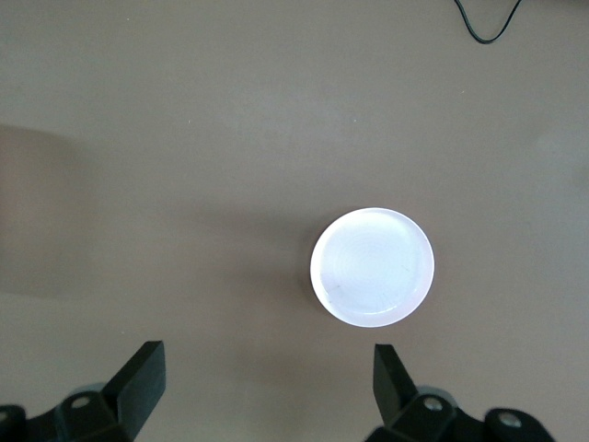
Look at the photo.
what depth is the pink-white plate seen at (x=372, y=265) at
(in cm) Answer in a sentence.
The camera is 54.4 centimeters from the pink-white plate seen at (x=372, y=265).
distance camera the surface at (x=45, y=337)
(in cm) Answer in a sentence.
The surface at (x=45, y=337) sits about 57.6 centimeters away.
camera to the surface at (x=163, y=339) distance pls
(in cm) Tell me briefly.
Roughly 57.4 centimeters from the viewpoint.
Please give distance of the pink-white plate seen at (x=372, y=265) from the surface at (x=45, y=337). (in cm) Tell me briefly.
54.0 centimeters
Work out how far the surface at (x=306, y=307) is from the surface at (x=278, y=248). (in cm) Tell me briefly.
roughly 10.5 centimeters
